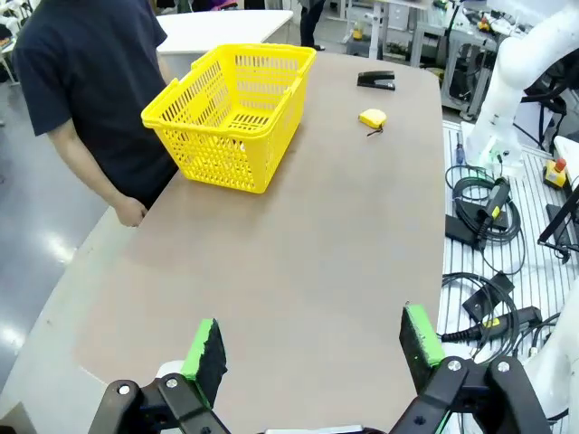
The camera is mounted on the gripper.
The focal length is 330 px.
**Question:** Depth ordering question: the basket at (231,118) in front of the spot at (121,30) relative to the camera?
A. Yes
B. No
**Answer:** B.

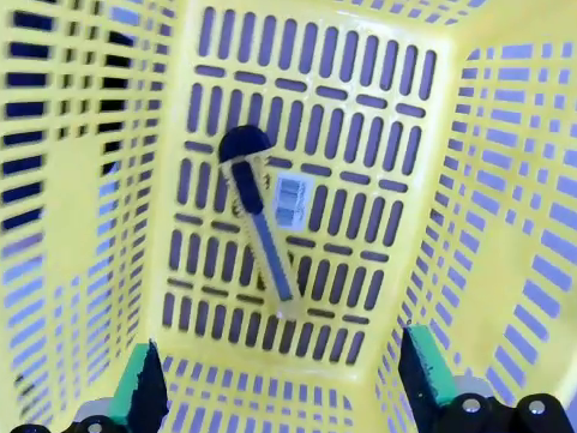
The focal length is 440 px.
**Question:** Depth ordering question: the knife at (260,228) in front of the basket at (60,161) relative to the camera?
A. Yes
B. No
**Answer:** B.

